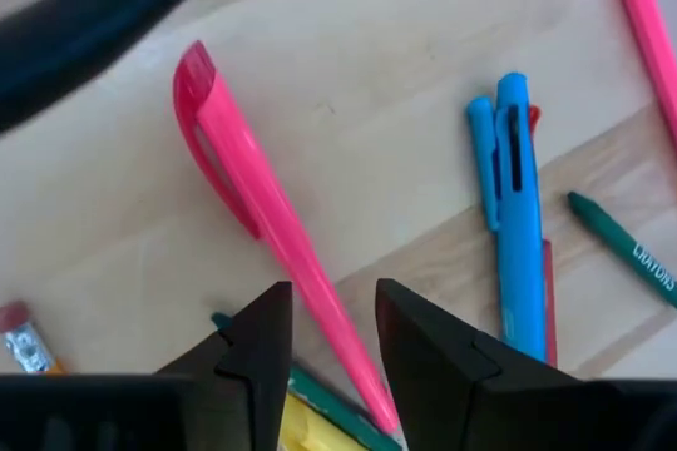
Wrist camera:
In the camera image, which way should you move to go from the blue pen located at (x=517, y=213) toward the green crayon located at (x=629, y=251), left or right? Right
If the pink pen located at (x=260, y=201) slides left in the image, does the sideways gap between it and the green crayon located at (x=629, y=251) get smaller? No
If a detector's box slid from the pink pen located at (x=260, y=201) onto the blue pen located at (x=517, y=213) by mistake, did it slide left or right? Right
